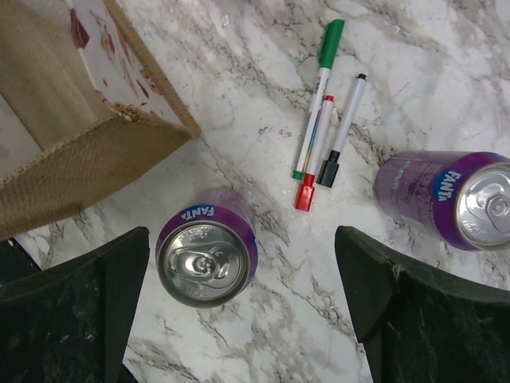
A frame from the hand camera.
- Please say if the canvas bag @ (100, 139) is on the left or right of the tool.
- left
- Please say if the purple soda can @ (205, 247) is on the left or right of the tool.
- left
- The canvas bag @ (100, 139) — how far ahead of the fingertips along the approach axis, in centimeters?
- 3.5 cm
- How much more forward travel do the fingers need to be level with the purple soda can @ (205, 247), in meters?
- 0.012 m
